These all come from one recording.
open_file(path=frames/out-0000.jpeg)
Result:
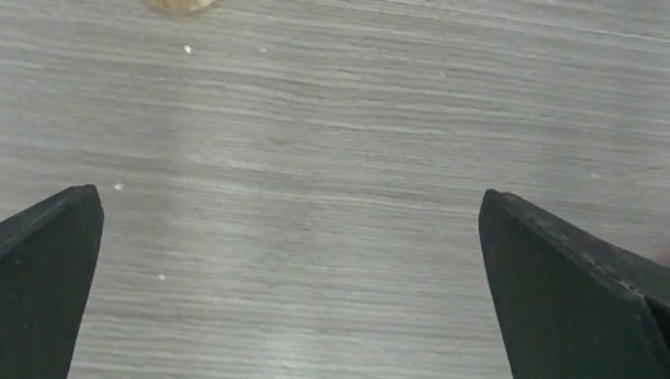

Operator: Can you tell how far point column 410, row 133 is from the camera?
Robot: 12.9 inches or so.
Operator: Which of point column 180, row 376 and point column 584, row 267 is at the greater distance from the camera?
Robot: Point column 180, row 376 lies farther out.
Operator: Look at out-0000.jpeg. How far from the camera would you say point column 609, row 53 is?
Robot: I'd say 14.0 inches.
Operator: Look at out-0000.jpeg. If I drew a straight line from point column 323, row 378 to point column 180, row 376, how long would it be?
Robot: Somewhere around 2.5 inches.
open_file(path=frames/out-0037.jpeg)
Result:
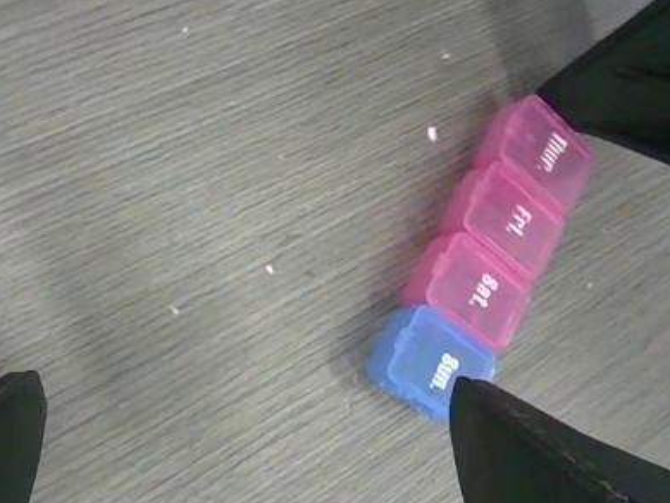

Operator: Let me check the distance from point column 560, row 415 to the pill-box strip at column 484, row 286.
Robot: Roughly 3.3 inches.
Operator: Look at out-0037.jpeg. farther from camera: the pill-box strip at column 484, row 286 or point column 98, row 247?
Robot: The pill-box strip at column 484, row 286 is deeper.
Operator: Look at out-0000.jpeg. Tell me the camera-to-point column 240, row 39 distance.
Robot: About 12.3 inches from the camera.
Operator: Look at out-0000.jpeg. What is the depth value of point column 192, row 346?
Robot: Close to 11.7 inches.
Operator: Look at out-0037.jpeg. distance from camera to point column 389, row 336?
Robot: About 9.7 inches from the camera.
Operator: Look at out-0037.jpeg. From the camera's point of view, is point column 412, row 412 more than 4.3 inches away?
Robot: yes
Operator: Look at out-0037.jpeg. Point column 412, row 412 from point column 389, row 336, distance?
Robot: 1.5 inches or so.
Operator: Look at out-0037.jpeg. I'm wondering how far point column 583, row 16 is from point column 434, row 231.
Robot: Straight line: 4.5 inches.
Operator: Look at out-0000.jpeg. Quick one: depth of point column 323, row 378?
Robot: I'd estimate 12.1 inches.
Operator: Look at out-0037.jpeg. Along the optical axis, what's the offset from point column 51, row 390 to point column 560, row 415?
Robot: About 4.0 inches further away.
